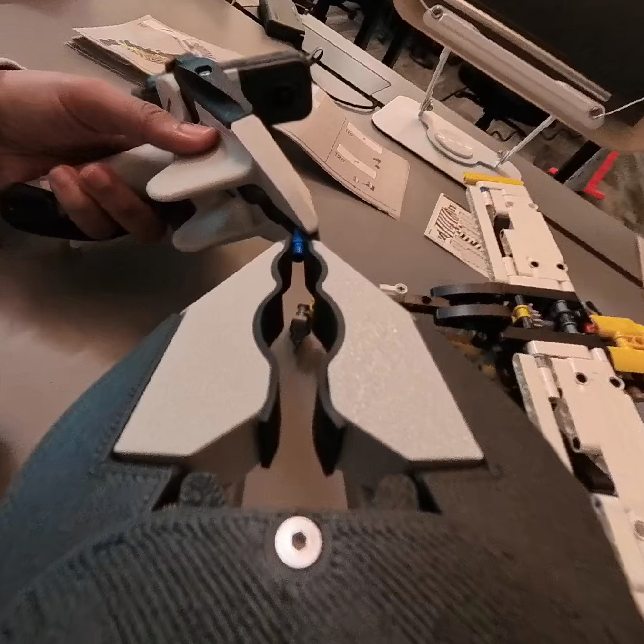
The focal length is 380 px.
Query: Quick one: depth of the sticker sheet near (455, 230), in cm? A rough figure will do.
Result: It's roughly 42 cm from the lens.
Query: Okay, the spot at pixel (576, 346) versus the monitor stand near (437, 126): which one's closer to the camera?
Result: The spot at pixel (576, 346) is closer to the camera.
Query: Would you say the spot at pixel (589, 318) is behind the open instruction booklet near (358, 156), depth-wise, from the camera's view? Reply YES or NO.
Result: NO.
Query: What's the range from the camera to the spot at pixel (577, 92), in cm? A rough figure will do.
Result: It's 37 cm away.
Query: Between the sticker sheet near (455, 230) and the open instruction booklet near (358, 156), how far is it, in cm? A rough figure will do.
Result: approx 13 cm
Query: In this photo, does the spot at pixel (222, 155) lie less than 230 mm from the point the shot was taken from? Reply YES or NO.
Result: YES.
